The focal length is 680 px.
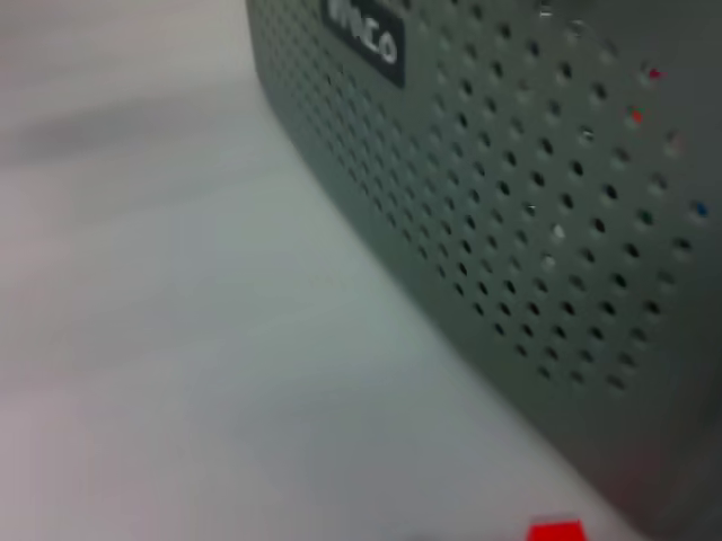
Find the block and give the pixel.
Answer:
(556, 530)

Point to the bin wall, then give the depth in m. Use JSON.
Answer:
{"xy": [542, 168], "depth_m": 0.166}

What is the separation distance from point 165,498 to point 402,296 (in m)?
0.12

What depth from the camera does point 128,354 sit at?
0.26m

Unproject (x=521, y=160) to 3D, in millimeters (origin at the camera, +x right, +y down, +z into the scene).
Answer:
(39, -28, 171)

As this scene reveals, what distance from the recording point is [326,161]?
29.5 cm

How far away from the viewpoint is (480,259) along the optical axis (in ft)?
0.68

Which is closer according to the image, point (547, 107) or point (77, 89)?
point (547, 107)

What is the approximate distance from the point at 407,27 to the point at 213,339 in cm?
13.8

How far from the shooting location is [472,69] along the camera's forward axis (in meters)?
0.17

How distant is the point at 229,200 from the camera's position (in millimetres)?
321

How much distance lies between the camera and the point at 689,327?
0.15 metres

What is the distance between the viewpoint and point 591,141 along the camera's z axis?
0.15 metres

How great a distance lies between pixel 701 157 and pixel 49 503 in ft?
0.69

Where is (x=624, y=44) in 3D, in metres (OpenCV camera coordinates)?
(0.049, -0.043, 0.131)

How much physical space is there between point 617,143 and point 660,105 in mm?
14

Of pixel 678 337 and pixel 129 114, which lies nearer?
pixel 678 337

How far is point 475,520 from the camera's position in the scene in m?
0.22

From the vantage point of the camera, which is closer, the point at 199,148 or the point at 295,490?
the point at 295,490
